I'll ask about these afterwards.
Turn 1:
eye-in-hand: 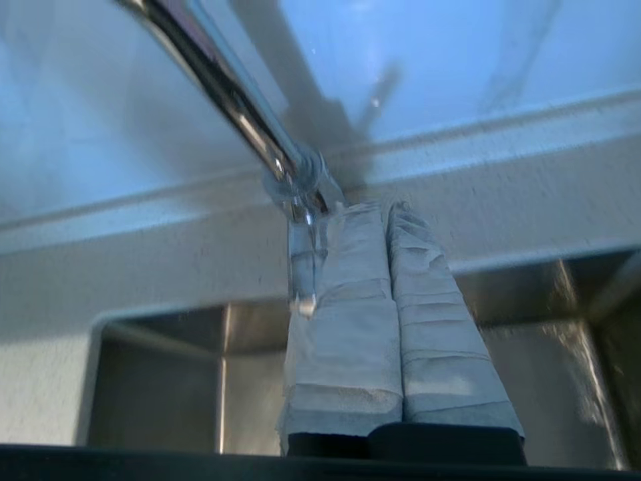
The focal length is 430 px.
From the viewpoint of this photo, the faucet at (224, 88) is 8.2 inches away.
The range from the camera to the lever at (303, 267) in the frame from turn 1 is 11.9 inches.
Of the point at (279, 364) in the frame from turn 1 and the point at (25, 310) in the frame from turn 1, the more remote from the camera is the point at (279, 364) in the frame from turn 1.
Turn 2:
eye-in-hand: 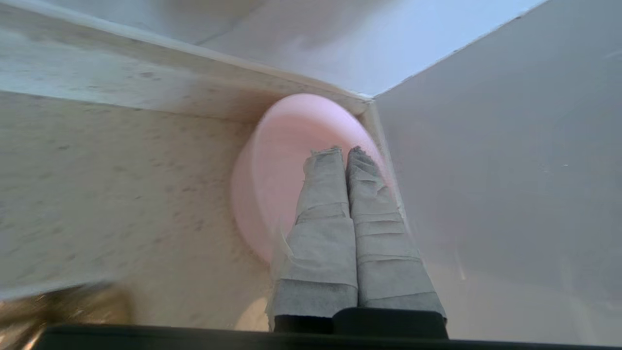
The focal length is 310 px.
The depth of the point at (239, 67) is 7.2 inches.
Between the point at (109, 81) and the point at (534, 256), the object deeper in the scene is the point at (534, 256).
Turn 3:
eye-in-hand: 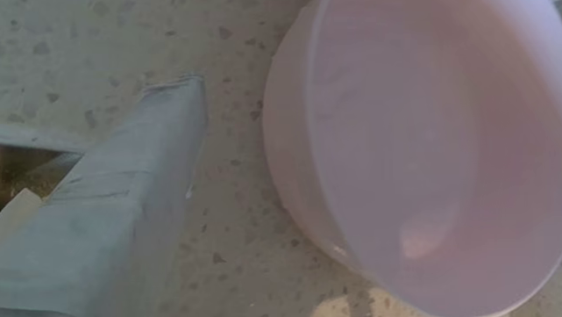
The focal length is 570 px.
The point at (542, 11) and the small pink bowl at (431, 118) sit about 2.3 inches from each other.
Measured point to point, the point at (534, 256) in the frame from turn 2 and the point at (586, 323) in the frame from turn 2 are 1.7 inches apart.
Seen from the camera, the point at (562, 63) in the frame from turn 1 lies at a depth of 11.4 inches.
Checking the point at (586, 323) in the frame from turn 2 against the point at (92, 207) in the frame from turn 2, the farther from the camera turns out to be the point at (586, 323) in the frame from turn 2.
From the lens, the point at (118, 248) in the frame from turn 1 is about 17.9 inches away.
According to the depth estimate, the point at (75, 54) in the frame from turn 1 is 10.9 inches from the camera.
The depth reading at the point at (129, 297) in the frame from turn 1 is 17.1 inches.
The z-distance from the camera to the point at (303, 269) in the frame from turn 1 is 11.9 inches.
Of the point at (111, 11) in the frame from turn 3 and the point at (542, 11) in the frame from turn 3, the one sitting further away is the point at (542, 11) in the frame from turn 3.
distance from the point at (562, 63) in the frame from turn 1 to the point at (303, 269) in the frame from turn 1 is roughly 9.1 inches
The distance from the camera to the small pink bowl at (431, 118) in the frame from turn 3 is 8.5 inches.
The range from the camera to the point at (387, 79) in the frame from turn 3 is 8.2 inches.
